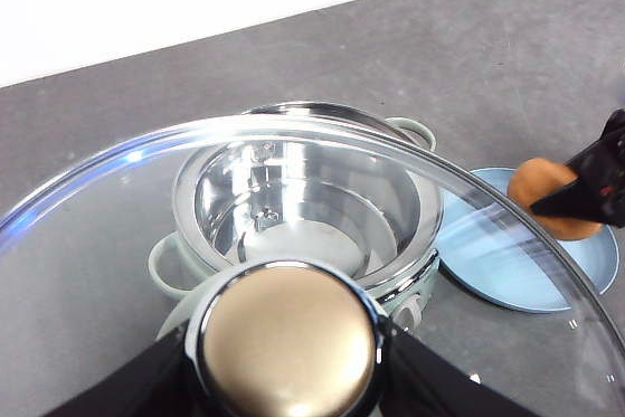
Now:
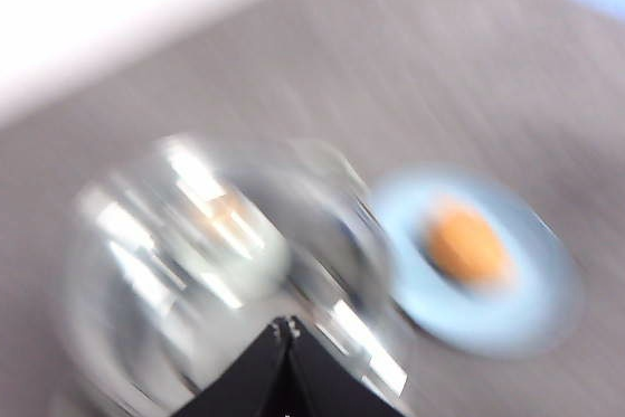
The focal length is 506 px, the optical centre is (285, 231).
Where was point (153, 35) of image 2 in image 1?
[285, 7]
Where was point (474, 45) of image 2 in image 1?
[587, 64]
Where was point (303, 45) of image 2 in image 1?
[419, 37]
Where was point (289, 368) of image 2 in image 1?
on the gripper
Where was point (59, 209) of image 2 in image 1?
hidden
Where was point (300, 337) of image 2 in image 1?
on the gripper
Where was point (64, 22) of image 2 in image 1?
out of view
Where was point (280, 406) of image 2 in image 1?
on the gripper
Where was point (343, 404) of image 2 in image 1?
on the gripper
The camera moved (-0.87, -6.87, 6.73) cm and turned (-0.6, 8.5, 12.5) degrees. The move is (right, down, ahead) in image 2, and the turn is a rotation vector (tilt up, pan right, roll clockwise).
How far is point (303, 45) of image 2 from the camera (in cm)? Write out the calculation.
Match in image 1: (419, 37)
Lens distortion: small
Corrected for the turn = (419, 37) rotated by (0.6, -8.5, -12.5) degrees = (298, 19)
Parallax in y = 19 − 45 = -26 px
Pixels from centre = 19 − 231 = -212 px
Depth = (focal length × move down − pixels from centre × move ahead) / parallax = (506 × (-6.87) − (-212) × 6.73) / (-26) = (-3476.22 − (-1426.76)) / (-26) = -2049.46 / (-26) = 78.8 cm
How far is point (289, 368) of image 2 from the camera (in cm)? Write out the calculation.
Match in image 1: it moves with the camera, so can't triangulate
Depth by eye ≈ 11.0 cm
